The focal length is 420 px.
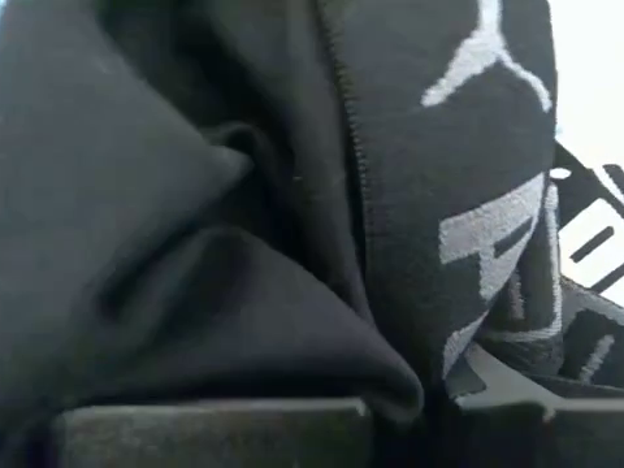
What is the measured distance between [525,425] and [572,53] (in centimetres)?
33.8

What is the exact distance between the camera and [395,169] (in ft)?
0.210

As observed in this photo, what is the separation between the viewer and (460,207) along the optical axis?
67 millimetres

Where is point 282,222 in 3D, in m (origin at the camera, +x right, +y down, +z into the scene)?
(-0.004, -0.002, 0.067)

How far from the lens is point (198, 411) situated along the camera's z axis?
35mm

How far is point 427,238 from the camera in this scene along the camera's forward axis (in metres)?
0.067

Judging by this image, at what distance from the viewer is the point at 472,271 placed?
0.232 ft

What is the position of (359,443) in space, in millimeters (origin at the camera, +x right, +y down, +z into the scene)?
(4, 18, 36)

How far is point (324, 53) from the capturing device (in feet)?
0.201

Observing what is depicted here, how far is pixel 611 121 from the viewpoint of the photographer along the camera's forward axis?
0.959 feet

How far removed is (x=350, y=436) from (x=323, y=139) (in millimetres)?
42

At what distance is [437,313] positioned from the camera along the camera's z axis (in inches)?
2.74

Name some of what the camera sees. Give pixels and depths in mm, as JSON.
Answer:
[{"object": "black garment", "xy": [319, 220], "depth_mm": 64}]

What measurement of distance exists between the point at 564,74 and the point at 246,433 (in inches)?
13.43

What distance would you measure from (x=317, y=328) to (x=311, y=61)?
0.038 metres
